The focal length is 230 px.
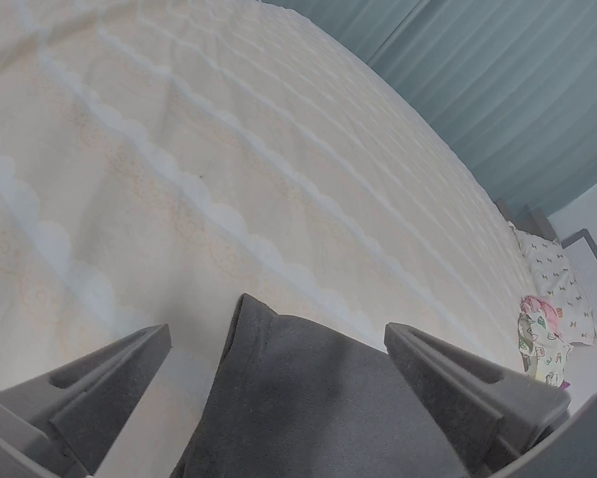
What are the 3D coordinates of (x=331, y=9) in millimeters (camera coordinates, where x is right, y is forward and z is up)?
(224, 957, 1275)

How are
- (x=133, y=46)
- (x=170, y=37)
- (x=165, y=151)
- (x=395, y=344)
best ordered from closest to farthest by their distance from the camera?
(x=395, y=344), (x=165, y=151), (x=133, y=46), (x=170, y=37)

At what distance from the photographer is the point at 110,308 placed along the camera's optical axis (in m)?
0.082

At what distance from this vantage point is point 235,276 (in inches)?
4.96

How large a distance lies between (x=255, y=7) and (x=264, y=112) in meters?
0.579

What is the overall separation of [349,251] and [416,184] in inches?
10.38

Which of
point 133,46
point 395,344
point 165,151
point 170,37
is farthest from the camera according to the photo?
point 170,37

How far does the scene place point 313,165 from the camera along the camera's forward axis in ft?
0.716

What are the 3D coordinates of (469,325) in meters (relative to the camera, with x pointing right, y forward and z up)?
(0.229, 0.272, -0.119)

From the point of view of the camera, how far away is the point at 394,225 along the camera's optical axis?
10.17 inches

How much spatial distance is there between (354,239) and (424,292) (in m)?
0.107

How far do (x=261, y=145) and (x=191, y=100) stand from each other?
73mm

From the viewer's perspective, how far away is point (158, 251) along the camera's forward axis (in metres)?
0.106

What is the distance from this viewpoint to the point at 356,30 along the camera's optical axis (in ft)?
3.278

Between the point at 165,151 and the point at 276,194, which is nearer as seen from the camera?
the point at 165,151

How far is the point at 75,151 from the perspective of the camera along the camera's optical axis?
0.306 ft

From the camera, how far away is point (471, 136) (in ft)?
3.857

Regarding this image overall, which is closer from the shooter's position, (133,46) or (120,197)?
(120,197)

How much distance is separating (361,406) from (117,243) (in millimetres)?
163

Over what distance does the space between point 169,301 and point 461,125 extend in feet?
5.370

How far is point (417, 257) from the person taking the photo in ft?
0.845

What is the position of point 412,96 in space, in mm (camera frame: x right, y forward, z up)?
(682, 1156, 805)

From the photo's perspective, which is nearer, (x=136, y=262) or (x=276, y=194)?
(x=136, y=262)
